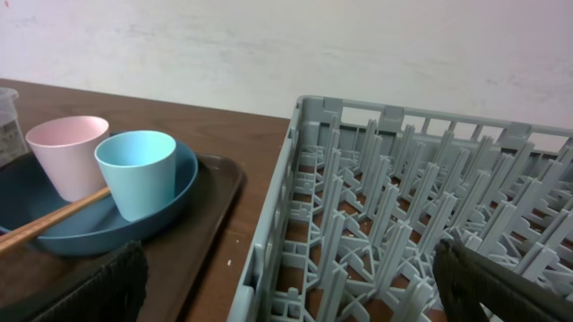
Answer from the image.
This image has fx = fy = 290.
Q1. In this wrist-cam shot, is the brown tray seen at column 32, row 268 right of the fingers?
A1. no

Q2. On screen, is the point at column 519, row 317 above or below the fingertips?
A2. In the camera image, the point at column 519, row 317 is below the fingertips.

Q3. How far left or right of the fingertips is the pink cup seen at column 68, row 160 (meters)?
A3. 0.222 meters to the left, approximately.

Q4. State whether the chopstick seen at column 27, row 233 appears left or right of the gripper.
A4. My answer: left.

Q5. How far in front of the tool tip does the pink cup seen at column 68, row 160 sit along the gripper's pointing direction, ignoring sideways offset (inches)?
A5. About 7.7 inches, forward only.

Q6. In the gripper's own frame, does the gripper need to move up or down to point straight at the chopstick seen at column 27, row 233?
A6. It's down in the gripper's frame.

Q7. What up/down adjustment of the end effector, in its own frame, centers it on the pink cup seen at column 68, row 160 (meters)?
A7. You'd move 0.052 meters down.

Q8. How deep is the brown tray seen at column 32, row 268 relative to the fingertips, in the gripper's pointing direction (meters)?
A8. 0.126 meters or so.

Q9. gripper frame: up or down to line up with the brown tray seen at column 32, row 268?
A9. It's down in the gripper's frame.

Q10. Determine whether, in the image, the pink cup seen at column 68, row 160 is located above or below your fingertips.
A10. The pink cup seen at column 68, row 160 appears above the fingertips in the image.

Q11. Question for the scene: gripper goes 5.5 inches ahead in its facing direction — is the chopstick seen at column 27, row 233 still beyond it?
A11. no

